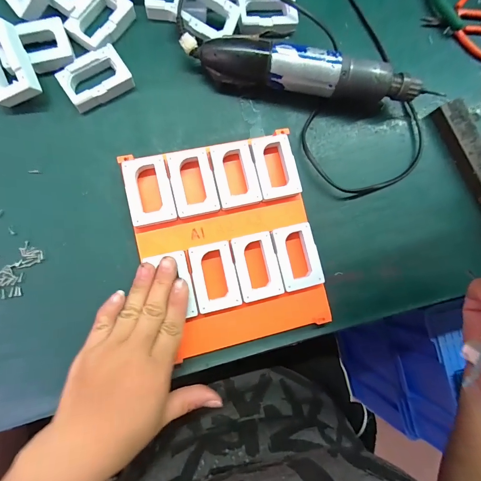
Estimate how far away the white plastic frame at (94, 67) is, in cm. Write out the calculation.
Edge pixels: (66, 94), (123, 62)
Actual size ≈ 6.3 cm
Size in pixels = √((123 − 66)² + (94 − 62)²) = 65 px
Focal length ≈ 300 px
Distance from the camera = focal length × actual size / size in pixels = 300 × 6.3 / 65 = 29.1 cm
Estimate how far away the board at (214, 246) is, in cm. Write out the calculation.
Edge pixels: (201, 147), (249, 342)
Actual size ≈ 19.0 cm
Size in pixels = √((249 − 201)² + (342 − 147)²) = 201 px
Distance from the camera = focal length × actual size / size in pixels = 300 × 19.0 / 201 = 28.4 cm
